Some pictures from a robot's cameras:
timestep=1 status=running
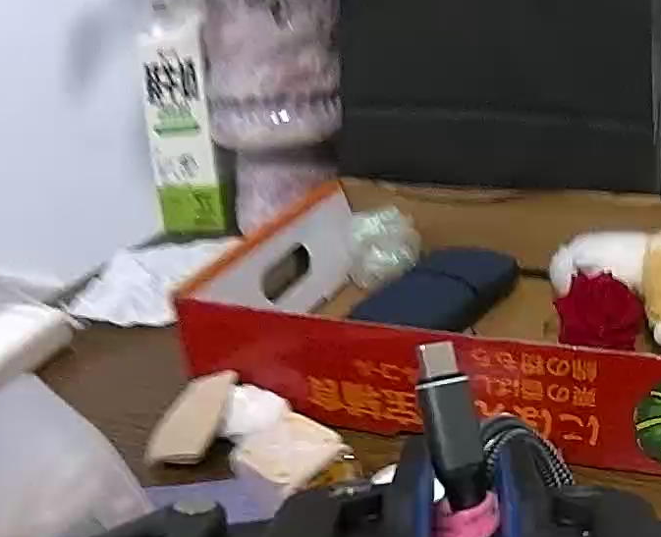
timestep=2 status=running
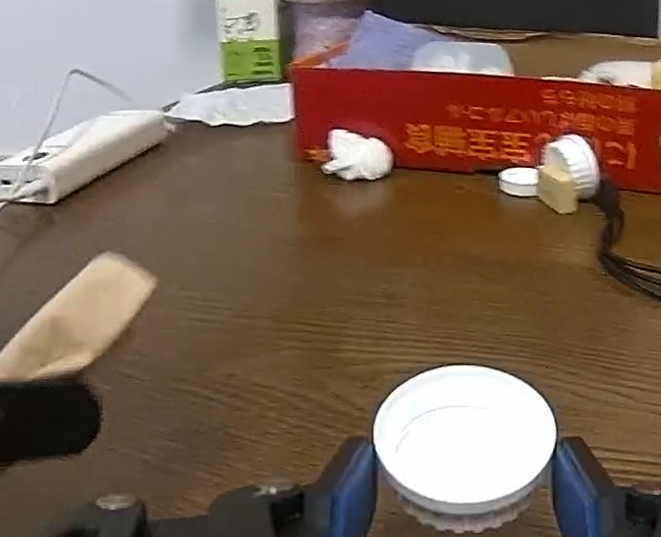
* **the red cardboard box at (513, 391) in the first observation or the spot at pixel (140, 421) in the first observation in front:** The red cardboard box at (513, 391) in the first observation.
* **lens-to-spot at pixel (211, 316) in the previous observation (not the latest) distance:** 40.0 cm.
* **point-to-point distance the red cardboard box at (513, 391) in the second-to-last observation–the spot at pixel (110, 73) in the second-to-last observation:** 69.8 cm.
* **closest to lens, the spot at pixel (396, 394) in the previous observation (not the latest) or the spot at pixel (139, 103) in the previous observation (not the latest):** The spot at pixel (396, 394) in the previous observation (not the latest).
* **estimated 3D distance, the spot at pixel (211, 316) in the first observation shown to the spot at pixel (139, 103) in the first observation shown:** 52.6 cm.
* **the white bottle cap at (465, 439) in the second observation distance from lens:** 14.2 cm.
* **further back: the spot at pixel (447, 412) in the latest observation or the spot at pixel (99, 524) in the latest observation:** The spot at pixel (447, 412) in the latest observation.
